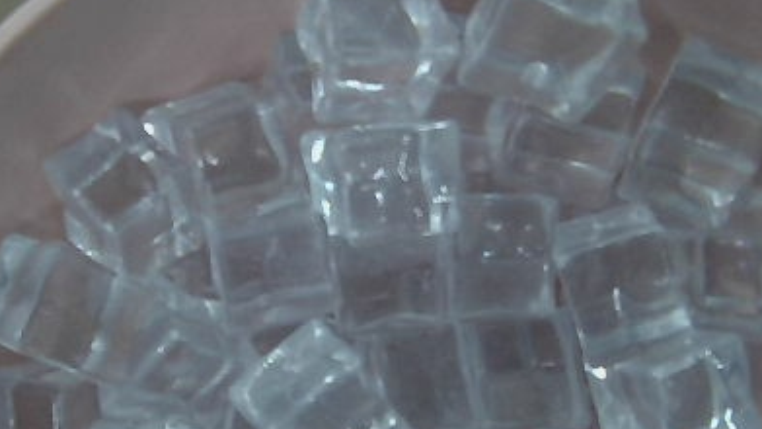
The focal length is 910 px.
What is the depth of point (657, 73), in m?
0.161
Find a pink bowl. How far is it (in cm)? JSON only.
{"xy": [178, 6], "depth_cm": 15.3}
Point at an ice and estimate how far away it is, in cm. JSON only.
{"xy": [377, 36], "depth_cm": 15.9}
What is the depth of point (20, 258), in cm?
16.0
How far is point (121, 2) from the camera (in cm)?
14.5
